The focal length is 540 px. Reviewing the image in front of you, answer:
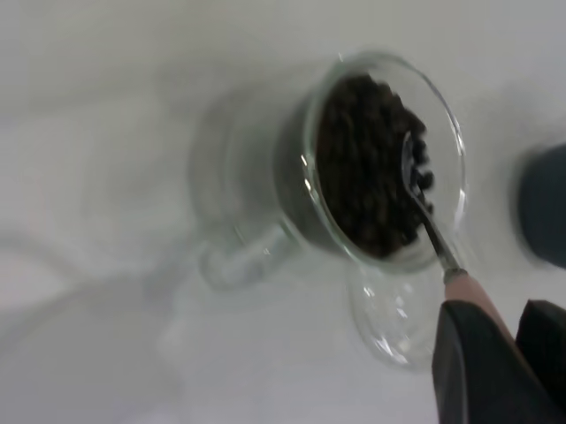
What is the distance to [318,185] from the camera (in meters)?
0.203

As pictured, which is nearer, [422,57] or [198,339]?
[198,339]

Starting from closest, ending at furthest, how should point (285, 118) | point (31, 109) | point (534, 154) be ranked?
point (31, 109)
point (285, 118)
point (534, 154)

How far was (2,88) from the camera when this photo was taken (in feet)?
0.715

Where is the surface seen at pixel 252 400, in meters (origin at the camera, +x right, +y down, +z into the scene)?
(-0.018, 0.092, 0.273)

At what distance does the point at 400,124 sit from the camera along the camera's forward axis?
9.55 inches

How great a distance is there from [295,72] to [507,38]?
20.4 cm

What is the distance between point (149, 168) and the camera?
25.0 centimetres

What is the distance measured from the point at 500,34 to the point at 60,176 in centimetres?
33.1

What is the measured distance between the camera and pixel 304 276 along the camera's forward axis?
296 mm

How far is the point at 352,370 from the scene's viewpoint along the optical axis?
311 millimetres

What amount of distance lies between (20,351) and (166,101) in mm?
125

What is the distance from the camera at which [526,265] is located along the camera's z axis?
16.01 inches

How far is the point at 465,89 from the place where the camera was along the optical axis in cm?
38.2

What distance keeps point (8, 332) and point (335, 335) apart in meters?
0.165

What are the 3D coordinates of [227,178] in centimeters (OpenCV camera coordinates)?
(-3.1, -2.0, 27.1)

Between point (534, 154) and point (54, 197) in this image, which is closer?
point (54, 197)

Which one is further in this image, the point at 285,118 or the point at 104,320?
the point at 285,118

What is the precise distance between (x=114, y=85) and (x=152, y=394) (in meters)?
0.140

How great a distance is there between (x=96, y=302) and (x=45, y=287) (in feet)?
0.071

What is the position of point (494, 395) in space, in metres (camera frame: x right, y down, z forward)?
(0.033, 0.029, 0.089)

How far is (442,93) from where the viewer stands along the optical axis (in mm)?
369

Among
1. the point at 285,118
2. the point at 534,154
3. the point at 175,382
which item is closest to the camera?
the point at 175,382
